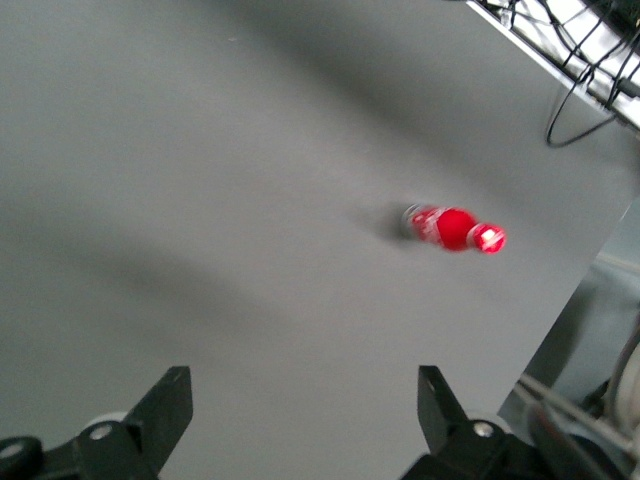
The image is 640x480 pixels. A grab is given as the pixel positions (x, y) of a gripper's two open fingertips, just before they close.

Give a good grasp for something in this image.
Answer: [[448, 253], [496, 213]]

